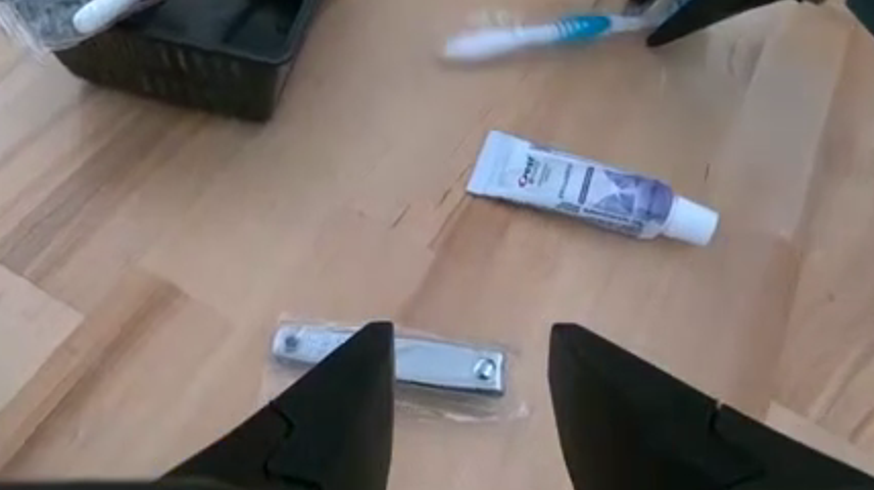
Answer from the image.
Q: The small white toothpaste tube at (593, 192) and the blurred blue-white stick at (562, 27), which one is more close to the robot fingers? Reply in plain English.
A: Considering the small white toothpaste tube at (593, 192) and the blurred blue-white stick at (562, 27), the one nearest the gripper tips turns out to be the small white toothpaste tube.
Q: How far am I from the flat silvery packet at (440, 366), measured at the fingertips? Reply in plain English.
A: The Euclidean distance from the gripper fingertips to the flat silvery packet at (440, 366) is 11.6 cm.
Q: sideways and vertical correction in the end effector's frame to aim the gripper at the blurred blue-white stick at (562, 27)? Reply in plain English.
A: To line the gripper up with the blurred blue-white stick at (562, 27) in its own frame, it should move 6.3 cm to the right and 4.4 cm up.
